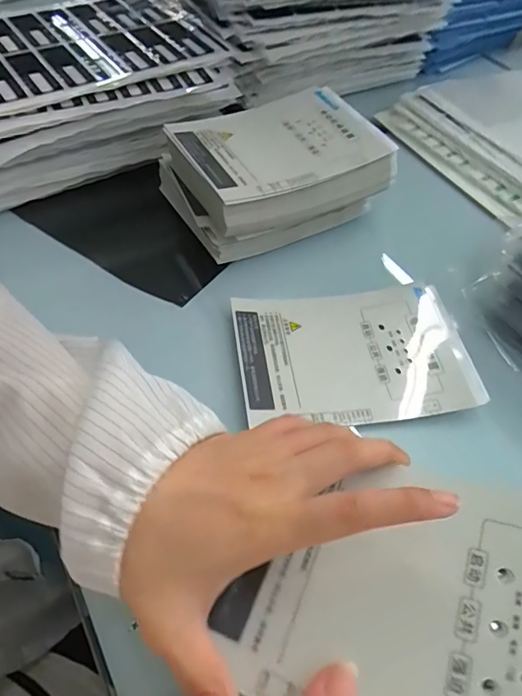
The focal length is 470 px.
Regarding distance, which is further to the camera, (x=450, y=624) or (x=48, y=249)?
(x=48, y=249)

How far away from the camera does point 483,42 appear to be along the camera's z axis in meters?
0.710

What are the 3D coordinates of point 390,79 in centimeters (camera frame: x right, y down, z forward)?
(18.0, -37.3, 66.0)

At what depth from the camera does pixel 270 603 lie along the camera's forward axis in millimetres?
229

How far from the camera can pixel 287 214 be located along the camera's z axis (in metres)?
0.432

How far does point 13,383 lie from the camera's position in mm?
249

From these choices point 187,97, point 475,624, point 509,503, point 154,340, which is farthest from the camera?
point 187,97

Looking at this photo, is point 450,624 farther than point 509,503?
No

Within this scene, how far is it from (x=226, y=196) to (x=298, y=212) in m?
0.078

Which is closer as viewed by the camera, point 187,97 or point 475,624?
point 475,624

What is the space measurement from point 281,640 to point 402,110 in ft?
1.992

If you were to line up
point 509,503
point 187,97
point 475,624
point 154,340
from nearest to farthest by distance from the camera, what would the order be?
point 475,624
point 509,503
point 154,340
point 187,97

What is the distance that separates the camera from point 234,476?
22.4 centimetres

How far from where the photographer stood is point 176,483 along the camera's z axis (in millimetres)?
218

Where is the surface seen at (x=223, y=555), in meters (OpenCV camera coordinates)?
(-0.017, 0.093, 0.208)

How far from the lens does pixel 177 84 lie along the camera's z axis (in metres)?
0.472

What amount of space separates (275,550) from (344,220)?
0.369m

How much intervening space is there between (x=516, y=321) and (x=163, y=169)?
0.372 meters

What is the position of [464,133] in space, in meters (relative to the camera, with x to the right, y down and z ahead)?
(0.244, -0.257, 0.570)

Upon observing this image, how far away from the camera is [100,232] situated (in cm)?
54.6

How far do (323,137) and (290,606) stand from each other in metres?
0.407

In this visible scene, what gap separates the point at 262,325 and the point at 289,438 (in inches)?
6.47

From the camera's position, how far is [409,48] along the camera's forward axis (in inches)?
24.53
